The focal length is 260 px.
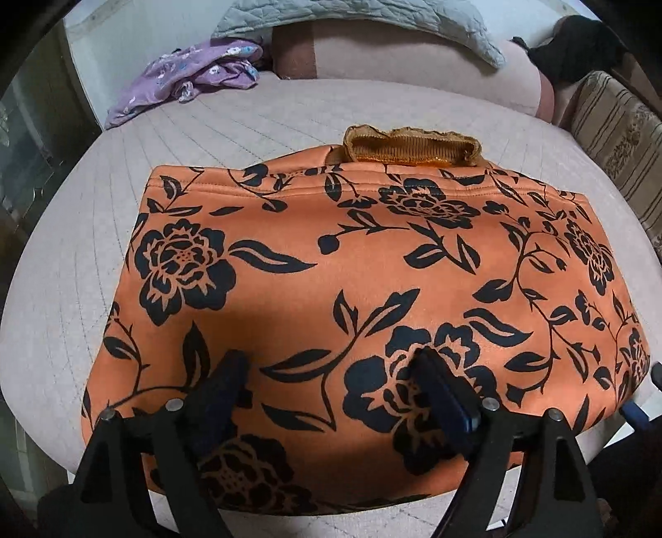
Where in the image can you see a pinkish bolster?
[413,62]

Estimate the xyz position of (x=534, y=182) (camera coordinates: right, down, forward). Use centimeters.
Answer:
(21.3, -10.5, 18.4)

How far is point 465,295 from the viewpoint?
0.118 metres

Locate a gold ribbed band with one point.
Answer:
(413, 147)

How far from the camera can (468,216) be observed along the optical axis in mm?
154

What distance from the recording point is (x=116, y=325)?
0.365 ft

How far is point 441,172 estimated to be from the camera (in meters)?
0.189

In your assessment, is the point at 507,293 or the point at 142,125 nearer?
the point at 507,293

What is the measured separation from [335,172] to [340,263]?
3.85 inches

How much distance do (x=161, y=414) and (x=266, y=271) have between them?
83 mm

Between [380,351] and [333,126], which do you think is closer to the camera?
[380,351]

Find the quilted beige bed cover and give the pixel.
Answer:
(289, 107)

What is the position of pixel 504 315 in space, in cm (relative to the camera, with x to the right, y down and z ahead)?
(9.2, 1.7, 11.0)

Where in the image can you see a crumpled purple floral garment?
(195, 74)

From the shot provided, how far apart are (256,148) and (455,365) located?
10.70 inches

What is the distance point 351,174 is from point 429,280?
110 mm

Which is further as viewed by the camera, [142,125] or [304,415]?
[142,125]

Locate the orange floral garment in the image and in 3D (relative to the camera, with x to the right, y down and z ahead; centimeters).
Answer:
(372,289), at (2.0, 0.3, 11.9)

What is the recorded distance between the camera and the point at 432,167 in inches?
7.70

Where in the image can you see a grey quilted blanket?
[372, 16]

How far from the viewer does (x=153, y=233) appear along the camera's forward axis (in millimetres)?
140

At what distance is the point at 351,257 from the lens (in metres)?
0.127

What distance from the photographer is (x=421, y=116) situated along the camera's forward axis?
30.2 centimetres
